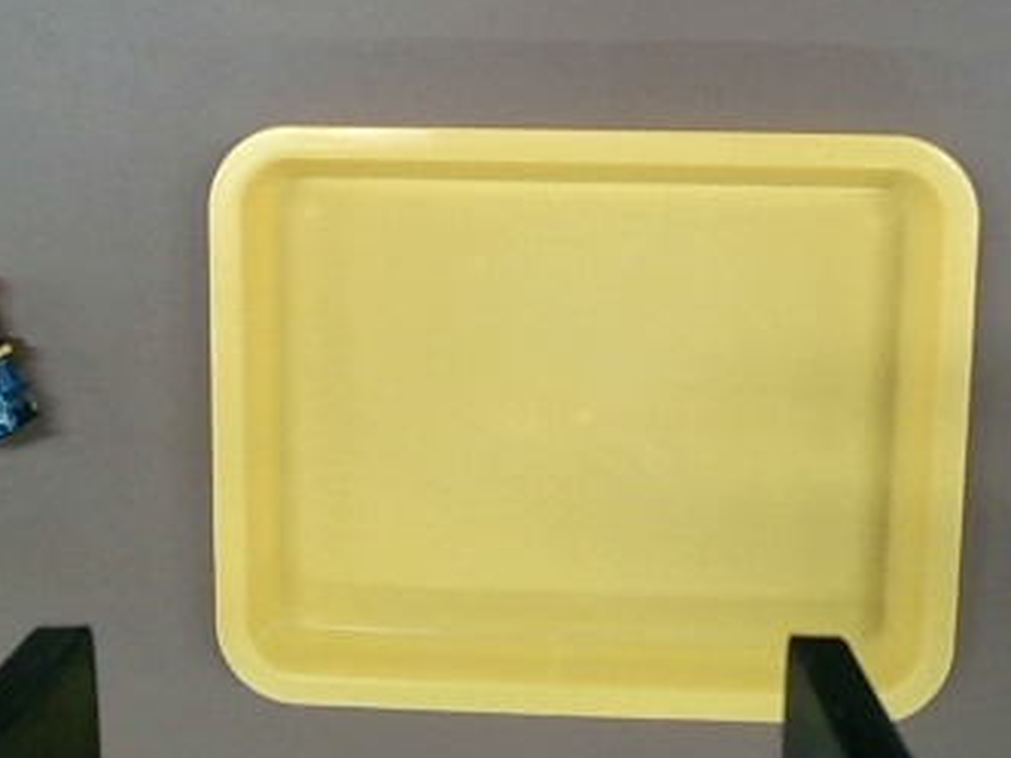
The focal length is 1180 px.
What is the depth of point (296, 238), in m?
0.543
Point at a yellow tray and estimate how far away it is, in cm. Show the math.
Location: (595, 412)
Edges: (214, 418), (963, 430)
Size in the image = √((963 − 214)² + (430 − 418)²) = 749 px
Actual size ≈ 32.9 cm
Distance from the camera = focal length × actual size / size in the image = 1180 × 32.9 / 749 = 51.8 cm
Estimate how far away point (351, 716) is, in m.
0.568
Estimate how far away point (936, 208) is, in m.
0.503
